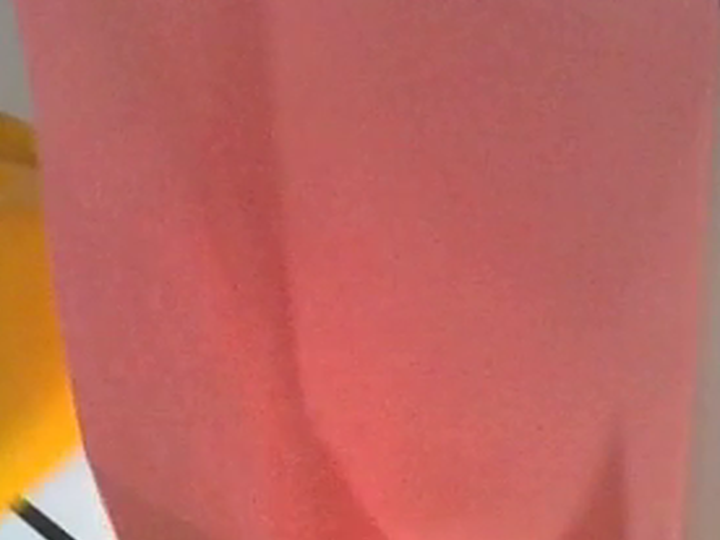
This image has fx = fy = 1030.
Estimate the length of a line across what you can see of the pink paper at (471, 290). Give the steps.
Actual span ≈ 6.3 cm
Edges: (59, 289), (701, 291)
Span in pixels = √((701 - 59)² + (291 - 289)²) = 642 px
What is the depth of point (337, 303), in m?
0.126
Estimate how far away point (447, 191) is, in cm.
11.8
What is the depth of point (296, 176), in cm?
13.0
